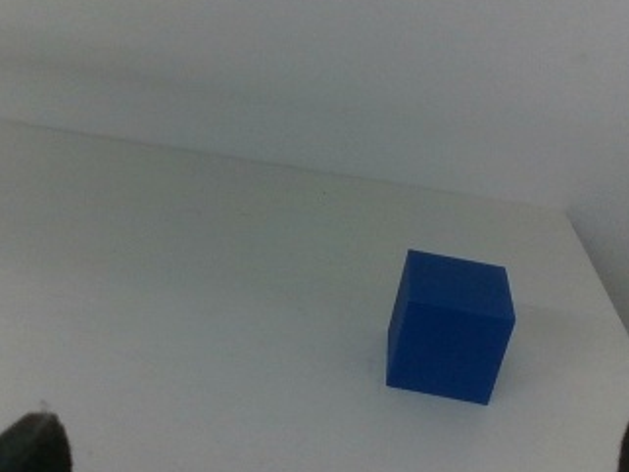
depth from camera for point (x=586, y=408) 45.0 cm
depth from camera for point (x=34, y=465) 10.1 cm
depth from camera for point (x=498, y=245) 59.5 cm
depth from camera for point (x=245, y=304) 47.5 cm
depth from camera for point (x=18, y=38) 60.8 cm
